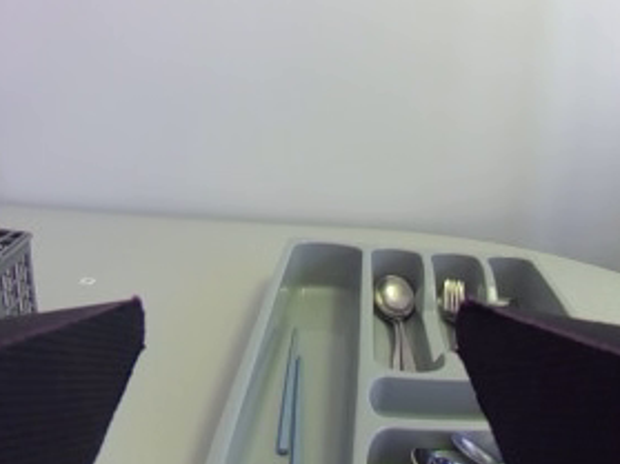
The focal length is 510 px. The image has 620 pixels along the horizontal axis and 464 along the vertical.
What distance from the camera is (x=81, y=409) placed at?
0.236 feet

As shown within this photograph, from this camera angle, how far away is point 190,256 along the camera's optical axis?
652 millimetres

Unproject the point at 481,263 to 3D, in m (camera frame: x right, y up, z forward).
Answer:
(0.184, -0.036, 0.525)

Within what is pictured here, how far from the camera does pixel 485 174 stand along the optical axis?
812 mm

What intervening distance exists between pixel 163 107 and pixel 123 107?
2.70 inches

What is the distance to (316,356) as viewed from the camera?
17.56 inches

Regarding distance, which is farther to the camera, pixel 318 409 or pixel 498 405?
pixel 318 409

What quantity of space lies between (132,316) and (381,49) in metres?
0.73

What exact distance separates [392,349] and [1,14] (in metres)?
0.81

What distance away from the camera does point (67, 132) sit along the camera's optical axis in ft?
2.52

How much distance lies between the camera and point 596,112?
2.548ft

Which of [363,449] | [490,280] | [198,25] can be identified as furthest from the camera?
[198,25]

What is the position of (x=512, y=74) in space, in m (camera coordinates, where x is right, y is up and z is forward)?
(0.335, 0.254, 0.757)

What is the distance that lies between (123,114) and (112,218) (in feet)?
0.56

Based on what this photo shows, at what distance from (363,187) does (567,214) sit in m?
0.39

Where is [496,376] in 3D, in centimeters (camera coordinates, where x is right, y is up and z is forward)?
(3.4, -2.7, 8.6)

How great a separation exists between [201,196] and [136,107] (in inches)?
7.07

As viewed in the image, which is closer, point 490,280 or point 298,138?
point 490,280

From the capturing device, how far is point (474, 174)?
81.1 centimetres

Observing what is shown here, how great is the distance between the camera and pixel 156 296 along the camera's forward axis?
0.53 m

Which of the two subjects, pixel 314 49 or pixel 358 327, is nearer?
pixel 358 327

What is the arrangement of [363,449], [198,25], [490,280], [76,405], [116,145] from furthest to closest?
1. [116,145]
2. [198,25]
3. [490,280]
4. [363,449]
5. [76,405]

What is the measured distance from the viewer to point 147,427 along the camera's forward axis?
0.33m
